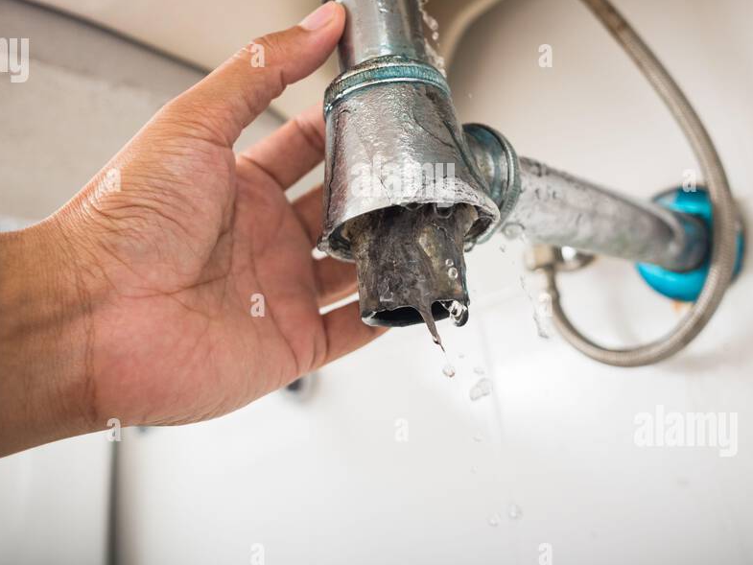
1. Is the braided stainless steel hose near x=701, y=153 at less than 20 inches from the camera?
Yes
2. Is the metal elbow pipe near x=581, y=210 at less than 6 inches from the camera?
No
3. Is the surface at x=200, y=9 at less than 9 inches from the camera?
No
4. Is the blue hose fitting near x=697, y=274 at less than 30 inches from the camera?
Yes
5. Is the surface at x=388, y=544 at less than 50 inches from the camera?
Yes
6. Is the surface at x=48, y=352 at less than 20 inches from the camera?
Yes
